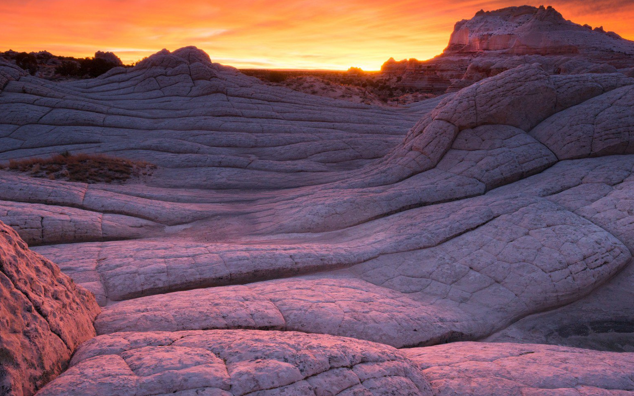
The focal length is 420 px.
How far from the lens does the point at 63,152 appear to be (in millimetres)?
19302

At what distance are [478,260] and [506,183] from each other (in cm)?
465

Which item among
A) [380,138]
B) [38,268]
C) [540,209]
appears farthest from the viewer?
[380,138]

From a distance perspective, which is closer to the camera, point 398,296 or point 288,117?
point 398,296

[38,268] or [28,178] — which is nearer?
[38,268]

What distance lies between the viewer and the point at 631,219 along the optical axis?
8527 mm

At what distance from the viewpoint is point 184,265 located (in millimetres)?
7737

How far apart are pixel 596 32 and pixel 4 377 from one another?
69.8 metres

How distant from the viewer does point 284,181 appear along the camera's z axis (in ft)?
57.6

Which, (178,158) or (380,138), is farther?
(380,138)

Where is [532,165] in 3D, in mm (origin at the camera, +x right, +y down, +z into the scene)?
(6296, -940, 12106)

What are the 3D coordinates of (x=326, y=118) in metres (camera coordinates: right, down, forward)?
(0.61, -4.86, 25.87)

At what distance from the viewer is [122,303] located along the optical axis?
626 centimetres

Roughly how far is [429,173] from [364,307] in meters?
8.05

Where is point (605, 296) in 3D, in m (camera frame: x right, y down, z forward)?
(5.52, 1.89, 7.79)

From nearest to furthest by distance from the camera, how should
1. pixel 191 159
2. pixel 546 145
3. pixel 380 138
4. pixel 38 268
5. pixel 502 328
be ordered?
pixel 38 268, pixel 502 328, pixel 546 145, pixel 191 159, pixel 380 138

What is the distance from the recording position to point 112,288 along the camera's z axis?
6.87 m

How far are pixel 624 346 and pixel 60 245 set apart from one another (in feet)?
37.1

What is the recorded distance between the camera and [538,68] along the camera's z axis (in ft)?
44.7

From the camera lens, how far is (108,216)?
36.9ft

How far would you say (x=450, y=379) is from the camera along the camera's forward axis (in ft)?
15.3

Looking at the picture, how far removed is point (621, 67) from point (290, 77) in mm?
33501

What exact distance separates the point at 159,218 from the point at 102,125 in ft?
42.1
